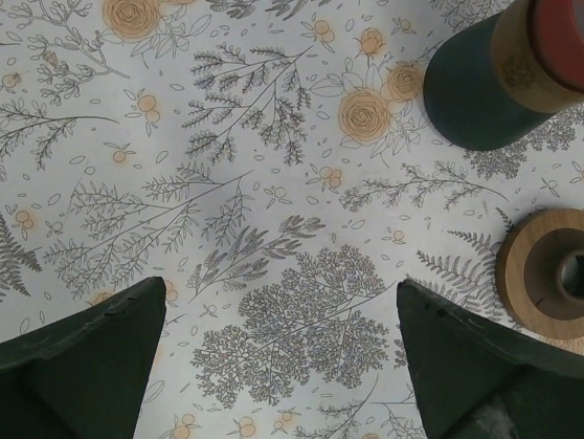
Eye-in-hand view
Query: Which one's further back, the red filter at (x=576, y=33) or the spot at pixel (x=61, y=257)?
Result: The spot at pixel (x=61, y=257).
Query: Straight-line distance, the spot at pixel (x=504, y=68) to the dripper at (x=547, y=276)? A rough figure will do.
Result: 16 cm.
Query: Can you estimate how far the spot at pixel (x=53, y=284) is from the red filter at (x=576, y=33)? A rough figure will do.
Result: 33 cm.
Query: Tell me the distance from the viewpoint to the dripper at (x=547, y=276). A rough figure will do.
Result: 30 cm.
